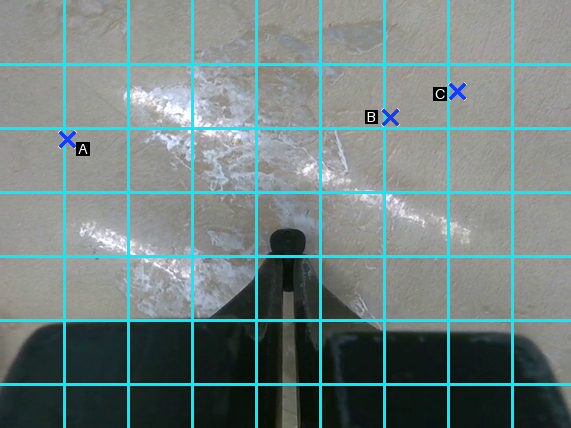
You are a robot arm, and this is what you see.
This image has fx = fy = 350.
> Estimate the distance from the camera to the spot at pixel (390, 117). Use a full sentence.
The estimated depth of the spot at pixel (390, 117) from the camera is 15.8 cm.
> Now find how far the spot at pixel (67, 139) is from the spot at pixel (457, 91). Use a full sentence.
As the crow flies, the spot at pixel (457, 91) to the spot at pixel (67, 139) is 18.1 cm.
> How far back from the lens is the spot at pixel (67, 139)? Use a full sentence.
The range from the camera to the spot at pixel (67, 139) is 16.2 cm.
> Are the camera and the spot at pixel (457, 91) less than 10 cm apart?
No.
